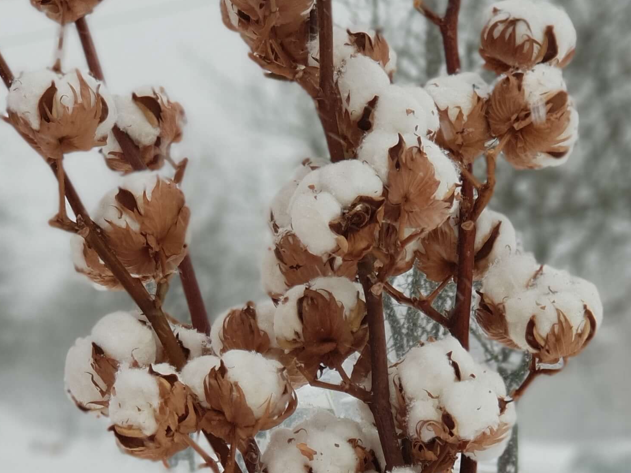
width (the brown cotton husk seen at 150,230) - 4.6 centimeters
